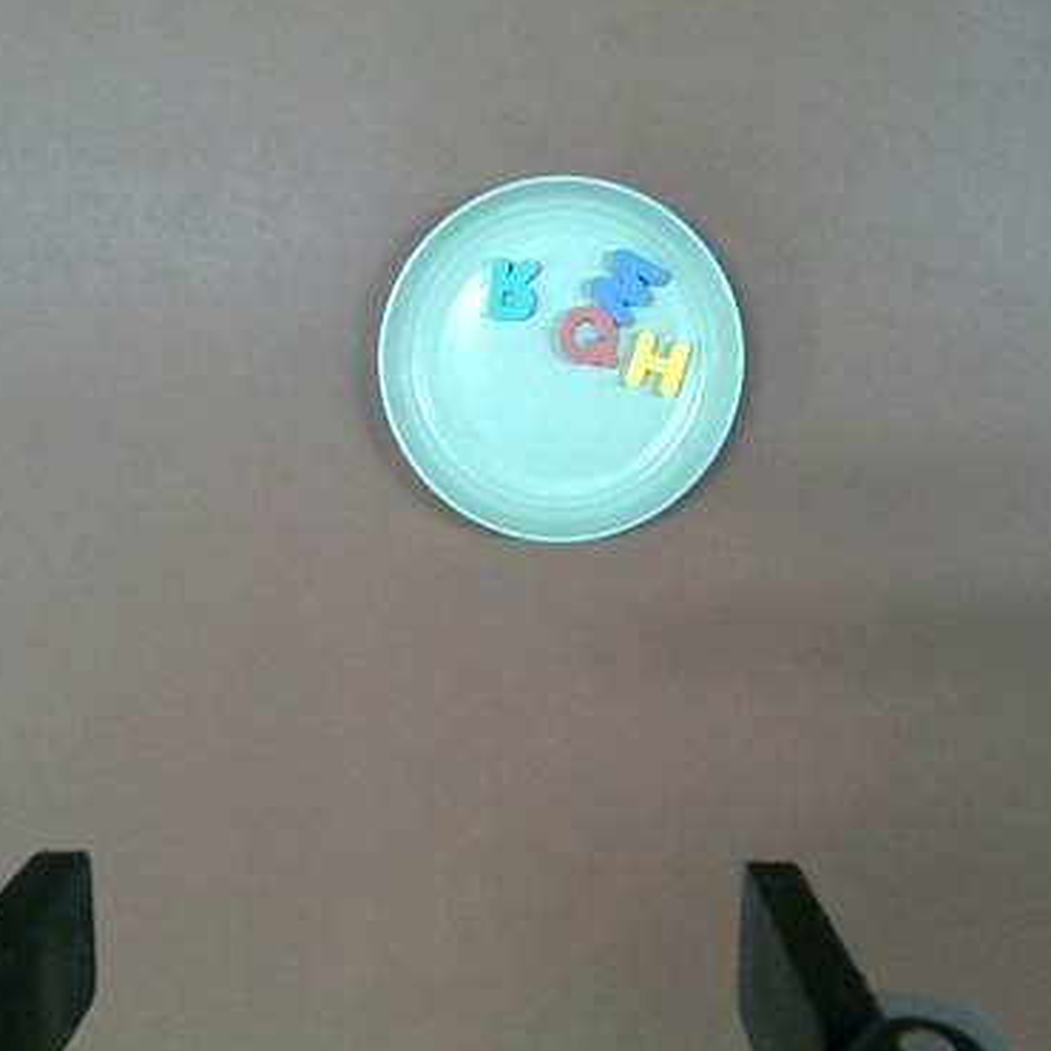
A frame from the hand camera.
Check whether the width of the mint green plate seen at (541, 444) is under 49 centimeters.
1. Yes
2. No
1
Estimate how far from the lens the mint green plate seen at (541, 444) is.
1. 21.0 centimeters
2. 36.4 centimeters
3. 63.2 centimeters
4. 109.6 centimeters
3
